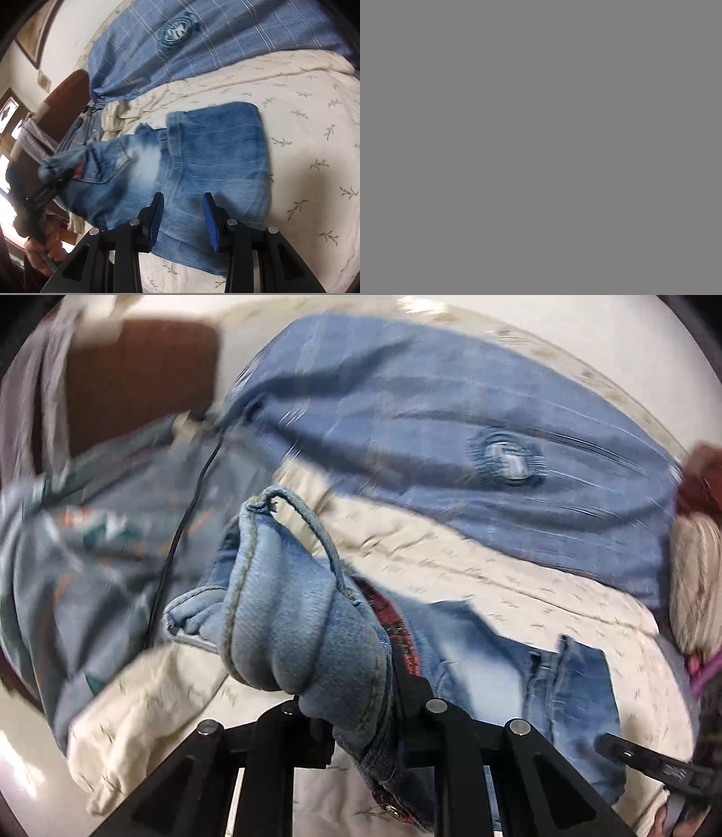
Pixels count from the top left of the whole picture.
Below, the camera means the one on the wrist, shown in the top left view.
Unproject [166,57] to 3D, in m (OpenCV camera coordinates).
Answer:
(-0.050, -0.316, 0.346)

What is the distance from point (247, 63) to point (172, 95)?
0.231 m

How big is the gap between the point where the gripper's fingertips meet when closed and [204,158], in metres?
0.057

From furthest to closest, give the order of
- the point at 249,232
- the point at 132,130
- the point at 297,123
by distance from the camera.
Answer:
the point at 132,130, the point at 297,123, the point at 249,232

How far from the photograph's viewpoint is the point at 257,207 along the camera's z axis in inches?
4.18

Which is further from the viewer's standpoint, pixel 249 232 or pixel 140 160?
pixel 140 160

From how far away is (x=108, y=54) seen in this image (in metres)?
0.400

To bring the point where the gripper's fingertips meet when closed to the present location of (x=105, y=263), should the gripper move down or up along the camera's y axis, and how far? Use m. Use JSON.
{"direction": "down", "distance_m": 0.020}

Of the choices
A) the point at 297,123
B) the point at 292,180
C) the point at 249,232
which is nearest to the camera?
the point at 249,232

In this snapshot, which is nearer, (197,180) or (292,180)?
(292,180)

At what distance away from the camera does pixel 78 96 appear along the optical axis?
2.428 feet

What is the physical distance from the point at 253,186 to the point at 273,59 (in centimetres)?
30.1

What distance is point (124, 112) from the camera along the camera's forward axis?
46.5 cm

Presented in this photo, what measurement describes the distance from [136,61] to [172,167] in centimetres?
45.1

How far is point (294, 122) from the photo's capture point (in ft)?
0.431

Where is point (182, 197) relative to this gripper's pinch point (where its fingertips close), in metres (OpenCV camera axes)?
(-0.001, 0.011, 0.035)

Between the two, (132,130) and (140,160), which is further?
(132,130)

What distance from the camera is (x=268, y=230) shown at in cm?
6.4

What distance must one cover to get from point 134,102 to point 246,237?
54.2cm

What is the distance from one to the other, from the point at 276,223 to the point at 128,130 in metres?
0.463

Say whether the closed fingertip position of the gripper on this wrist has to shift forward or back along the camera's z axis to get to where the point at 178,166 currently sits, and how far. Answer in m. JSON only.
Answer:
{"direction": "forward", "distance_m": 0.054}

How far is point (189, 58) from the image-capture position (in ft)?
1.086

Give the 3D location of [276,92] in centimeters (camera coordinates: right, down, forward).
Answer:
(15.3, -10.8, 16.8)

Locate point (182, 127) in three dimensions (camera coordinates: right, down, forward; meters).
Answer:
(0.000, -0.041, 0.180)

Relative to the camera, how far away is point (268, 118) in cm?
15.8

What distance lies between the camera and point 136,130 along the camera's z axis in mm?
280

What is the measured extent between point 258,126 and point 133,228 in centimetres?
15.3
